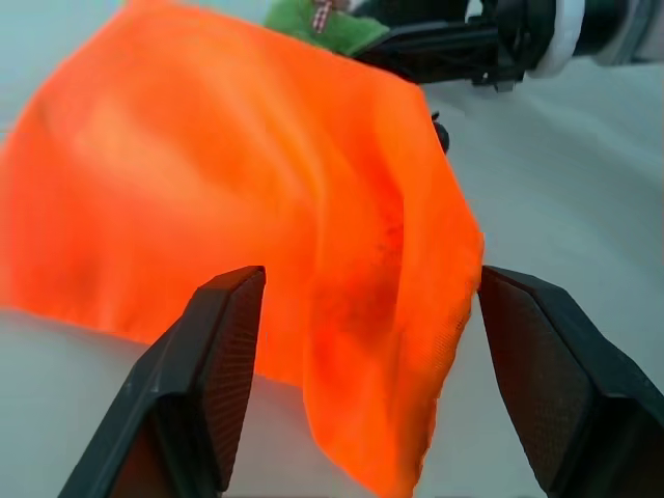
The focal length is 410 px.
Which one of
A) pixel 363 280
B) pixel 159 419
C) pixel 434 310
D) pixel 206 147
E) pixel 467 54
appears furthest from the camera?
pixel 467 54

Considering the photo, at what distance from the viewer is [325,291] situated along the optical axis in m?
0.117

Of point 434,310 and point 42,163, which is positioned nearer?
point 434,310

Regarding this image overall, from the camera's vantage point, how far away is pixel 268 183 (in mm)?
140

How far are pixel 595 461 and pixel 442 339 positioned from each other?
3.2 cm

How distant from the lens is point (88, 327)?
13.0 cm

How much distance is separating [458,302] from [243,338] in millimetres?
45

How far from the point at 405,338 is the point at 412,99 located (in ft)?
0.263

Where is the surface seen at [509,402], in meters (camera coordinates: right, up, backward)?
(0.035, -0.030, -0.079)

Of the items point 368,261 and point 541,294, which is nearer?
point 541,294

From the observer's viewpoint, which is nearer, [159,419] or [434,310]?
[159,419]

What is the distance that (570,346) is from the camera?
65 mm

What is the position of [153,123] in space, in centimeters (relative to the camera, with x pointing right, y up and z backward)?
(-6.7, 4.8, -15.4)

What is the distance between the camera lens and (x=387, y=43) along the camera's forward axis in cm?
19.5

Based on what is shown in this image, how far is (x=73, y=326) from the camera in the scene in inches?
5.11

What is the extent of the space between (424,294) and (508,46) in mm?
167

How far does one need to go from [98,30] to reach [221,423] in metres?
0.204

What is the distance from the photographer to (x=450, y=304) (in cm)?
8.7

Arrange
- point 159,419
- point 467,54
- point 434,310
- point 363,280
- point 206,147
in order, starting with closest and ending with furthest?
1. point 159,419
2. point 434,310
3. point 363,280
4. point 206,147
5. point 467,54

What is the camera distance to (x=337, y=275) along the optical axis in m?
0.117

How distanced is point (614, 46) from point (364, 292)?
0.193 m

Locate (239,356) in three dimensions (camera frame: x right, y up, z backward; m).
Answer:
(-0.017, -0.020, -0.077)

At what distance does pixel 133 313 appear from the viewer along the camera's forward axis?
0.433 feet
